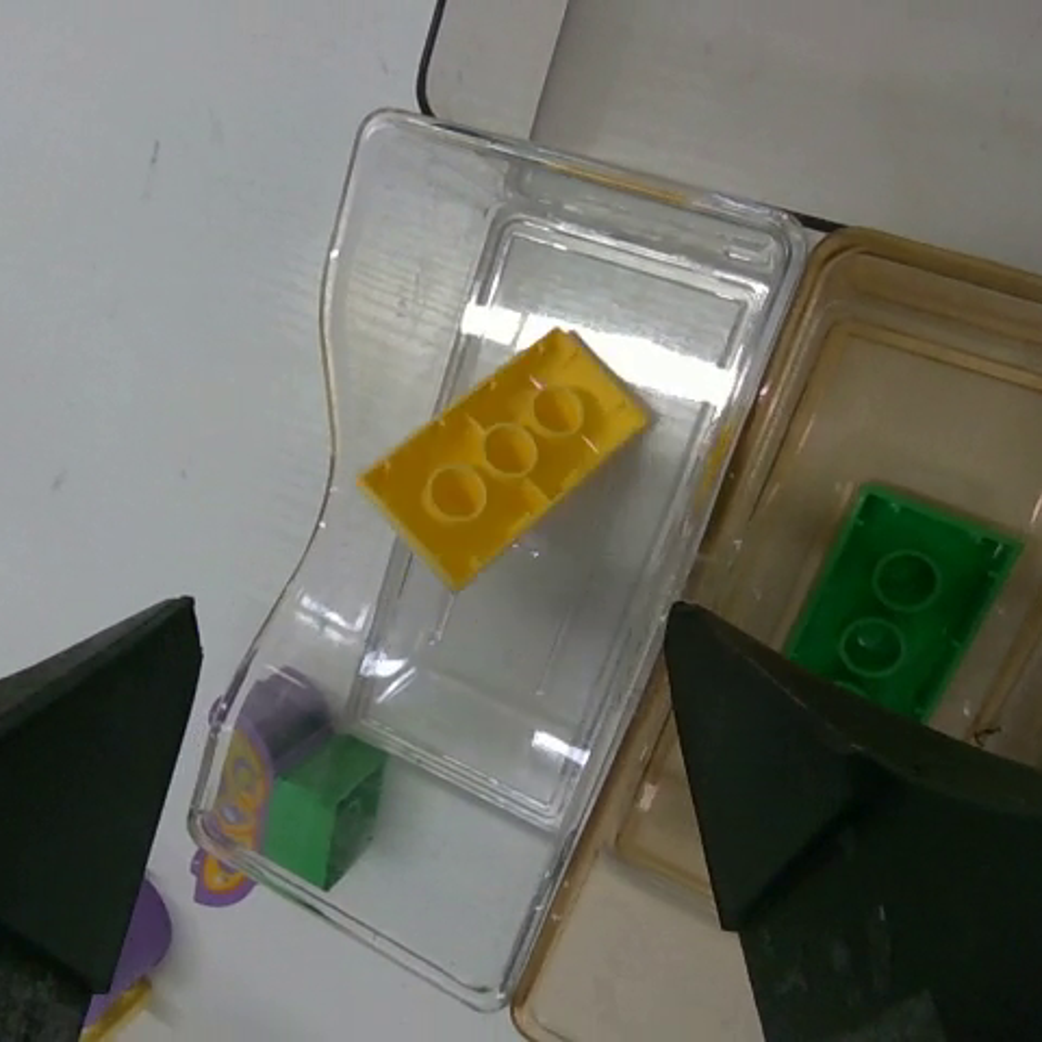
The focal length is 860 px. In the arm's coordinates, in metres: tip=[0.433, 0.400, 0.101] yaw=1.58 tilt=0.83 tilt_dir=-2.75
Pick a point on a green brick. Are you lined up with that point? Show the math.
Green brick: at (912, 576)
Where the gripper would land if lowered straight down: (551, 560)
Gap right in the picture: about 0.082 m
Gap up in the picture: about 0.004 m
Picture right, in the arm's axes = (cos(yaw), sin(yaw)) = (cos(1.58), sin(1.58)) = (-0.009, 1.000)
Picture up, in the arm's axes = (-sin(yaw), cos(yaw)) = (-1.000, -0.009)
Move = gap right * picture right + gap up * picture up = 0.082 * (-0.009, 1.000) + 0.004 * (-1.000, -0.009) = (-0.005, 0.082) m
Goal = tip + move = (0.433, 0.400) + (-0.005, 0.082) = (0.428, 0.482) m
Distance to move = sqrt((-0.005)^2 + 0.082^2) = 0.082 m
Lined up (within 0.02 m)? 0.082 >= 0.02, so no
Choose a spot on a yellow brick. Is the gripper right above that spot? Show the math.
Yellow brick: at (474, 478)
Where the gripper would land if lowered straight down: (551, 560)
Gap right in the picture: about -0.009 m
Gap up in the picture: about 0.023 m
Picture right, in the arm's axes = (cos(yaw), sin(yaw)) = (cos(1.58), sin(1.58)) = (-0.009, 1.000)
Picture up, in the arm's axes = (-sin(yaw), cos(yaw)) = (-1.000, -0.009)
Move = gap right * picture right + gap up * picture up = -0.009 * (-0.009, 1.000) + 0.023 * (-1.000, -0.009) = (-0.023, -0.009) m
Goal = tip + move = (0.433, 0.400) + (-0.023, -0.009) = (0.410, 0.391) m
Distance to move = sqrt((-0.023)^2 + (-0.009)^2) = 0.025 m
Lined up (within 0.02 m)? 0.025 >= 0.02, so no
